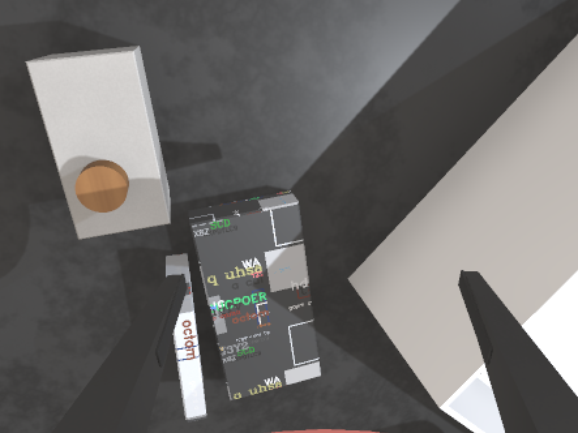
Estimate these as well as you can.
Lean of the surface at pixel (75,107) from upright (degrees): 90
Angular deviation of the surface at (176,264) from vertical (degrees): 0
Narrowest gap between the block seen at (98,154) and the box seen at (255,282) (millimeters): 12
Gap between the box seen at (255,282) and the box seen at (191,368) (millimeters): 5
